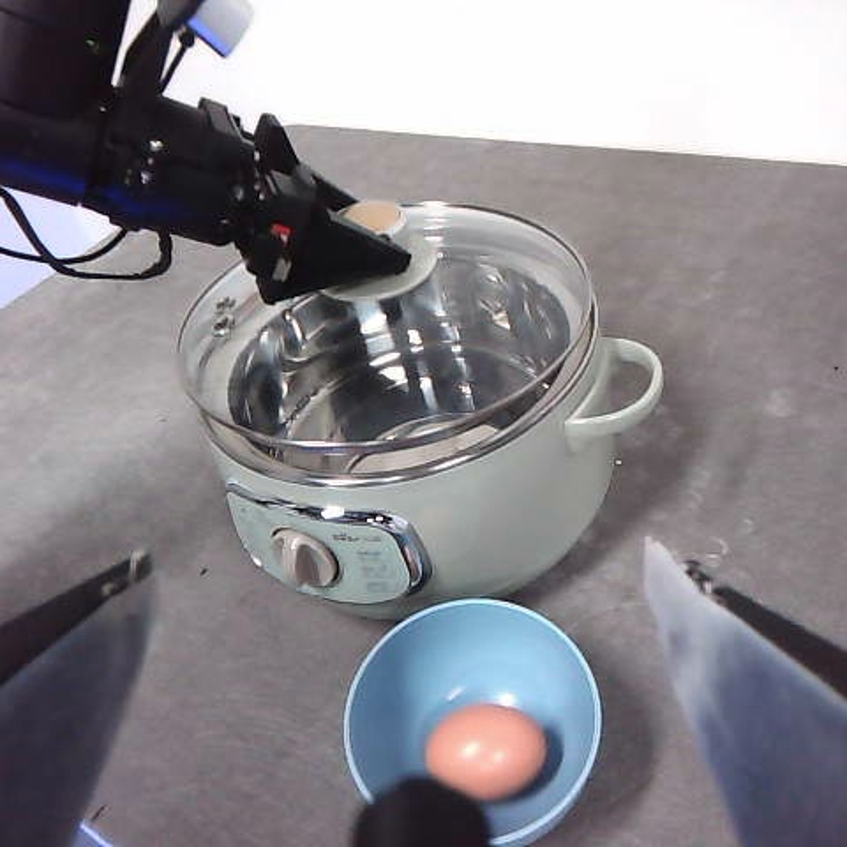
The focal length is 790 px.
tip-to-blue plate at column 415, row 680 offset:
0 centimeters right, 21 centimeters down, 22 centimeters forward
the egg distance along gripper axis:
18 centimeters
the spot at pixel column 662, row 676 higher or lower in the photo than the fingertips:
lower
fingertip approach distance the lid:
40 centimeters
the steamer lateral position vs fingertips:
6 centimeters right
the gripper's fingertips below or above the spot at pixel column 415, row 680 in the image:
above
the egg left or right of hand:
right
